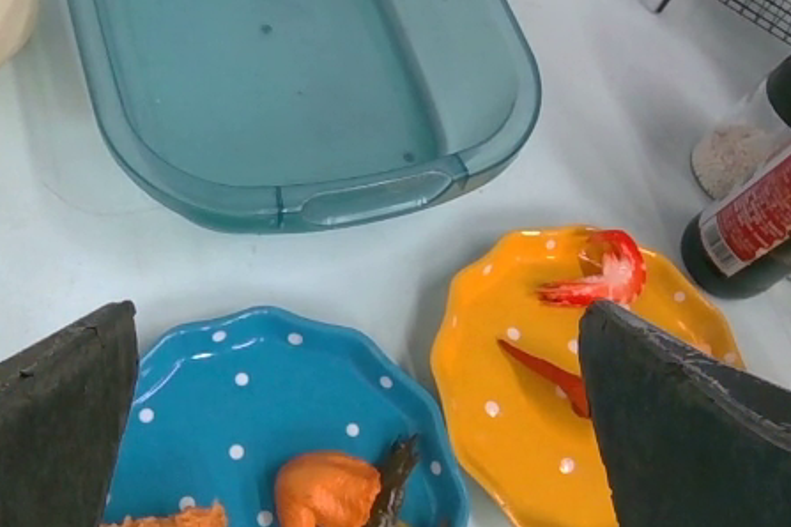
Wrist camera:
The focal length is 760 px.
**Hey, are your fingertips off to the left of the blue plate at 273,386?**
no

**Straight-line from the fingertips, is the orange plate at 522,444 at most 40 cm away?**
yes

**Would the fingertips stop short of the blue plate at 273,386 with the gripper advancing 24 cm?**
no

